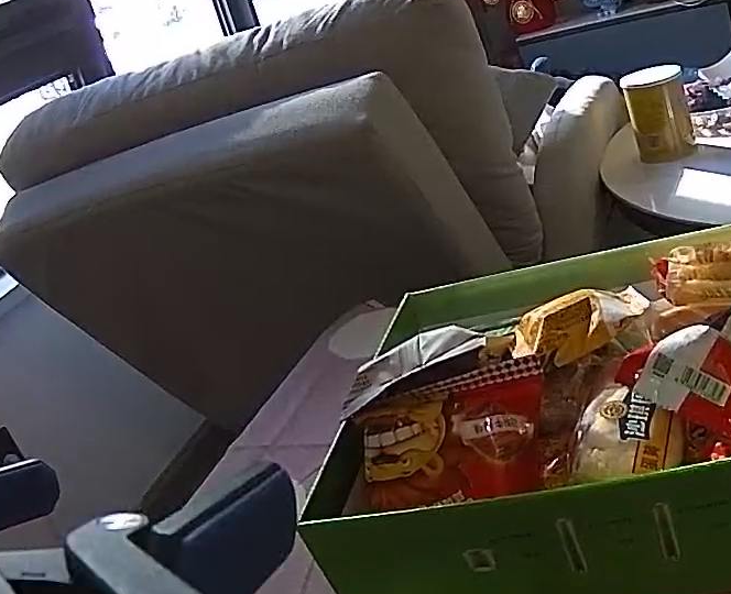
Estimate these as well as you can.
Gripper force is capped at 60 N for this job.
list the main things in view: A sofa, a green box, packaged snacks, a round table, a yellow canister and dark gripper fingers.
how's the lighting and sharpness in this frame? Bright daylight comes in from the window, the back of the sofa is in shadow, and the image is a bit soft.
depth of the green cardboard box located at (x=664, y=545)
[centimetres] No need to be exact. ~28 cm
What depth does the camera see the spot at pixel (x=668, y=552) at in centimetres? No need to be exact. ~28 cm
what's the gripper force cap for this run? The gripper force is capped at 60 N.
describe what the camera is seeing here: A green box full of packaged snacks sits in front of the gripper, with a grey sofa and a round white table behind it.
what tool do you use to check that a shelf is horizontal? A spirit level
